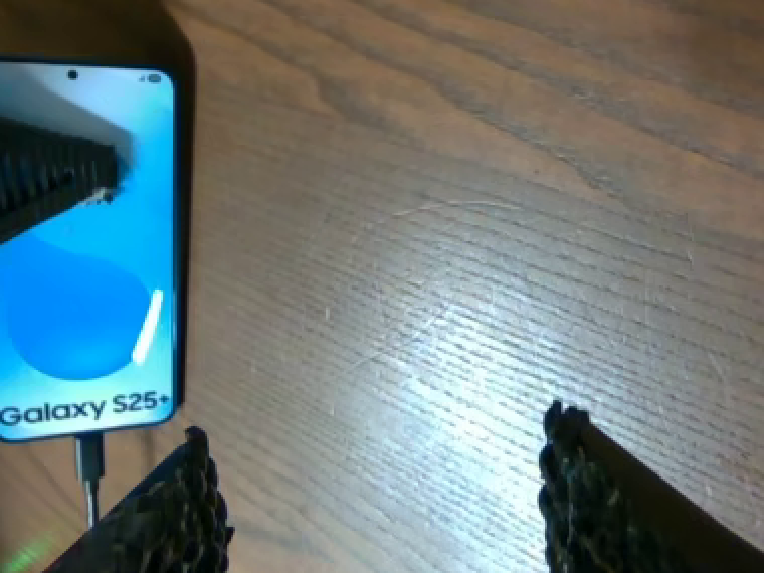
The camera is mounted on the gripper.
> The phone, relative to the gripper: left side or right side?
left
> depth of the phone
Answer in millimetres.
257
